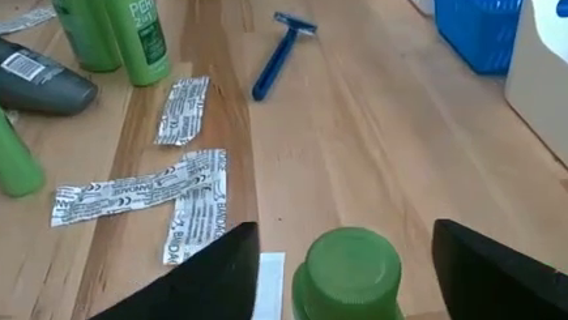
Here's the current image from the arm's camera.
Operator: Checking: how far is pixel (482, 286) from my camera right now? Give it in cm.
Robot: About 7.8 cm.
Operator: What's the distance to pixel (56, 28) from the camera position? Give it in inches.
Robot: About 16.9 in.
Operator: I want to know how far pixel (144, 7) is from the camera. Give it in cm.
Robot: About 31.1 cm.
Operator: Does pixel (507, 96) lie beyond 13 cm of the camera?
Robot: Yes.
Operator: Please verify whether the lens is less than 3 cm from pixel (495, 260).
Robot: No.
